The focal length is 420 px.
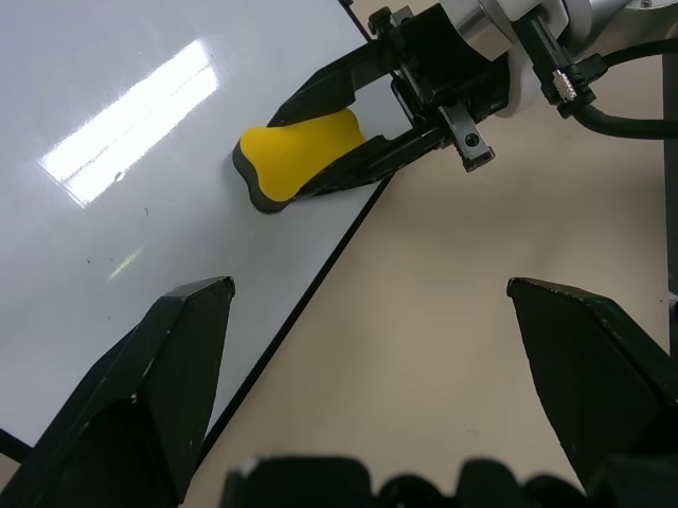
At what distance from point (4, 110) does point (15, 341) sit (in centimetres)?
8.2

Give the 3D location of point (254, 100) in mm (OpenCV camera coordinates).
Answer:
(-44, -81, 217)

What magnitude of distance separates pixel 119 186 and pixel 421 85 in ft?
0.435

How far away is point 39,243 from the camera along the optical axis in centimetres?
14.9

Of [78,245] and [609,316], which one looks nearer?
[609,316]

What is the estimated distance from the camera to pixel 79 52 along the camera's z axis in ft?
0.546

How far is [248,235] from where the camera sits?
203 mm

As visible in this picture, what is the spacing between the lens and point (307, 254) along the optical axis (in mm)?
222

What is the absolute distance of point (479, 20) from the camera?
0.143 metres

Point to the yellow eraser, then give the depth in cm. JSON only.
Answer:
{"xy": [302, 153], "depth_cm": 20.3}

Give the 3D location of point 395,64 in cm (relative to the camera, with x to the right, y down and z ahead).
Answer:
(2.7, -9.0, 19.5)

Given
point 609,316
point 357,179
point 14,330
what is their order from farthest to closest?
point 357,179 → point 14,330 → point 609,316

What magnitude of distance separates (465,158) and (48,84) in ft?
0.564

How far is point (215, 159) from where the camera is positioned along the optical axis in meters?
0.199

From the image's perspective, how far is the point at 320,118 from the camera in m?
0.211

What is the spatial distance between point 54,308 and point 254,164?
3.86 inches

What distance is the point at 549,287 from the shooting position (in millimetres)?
88

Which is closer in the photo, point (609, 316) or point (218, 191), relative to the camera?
point (609, 316)
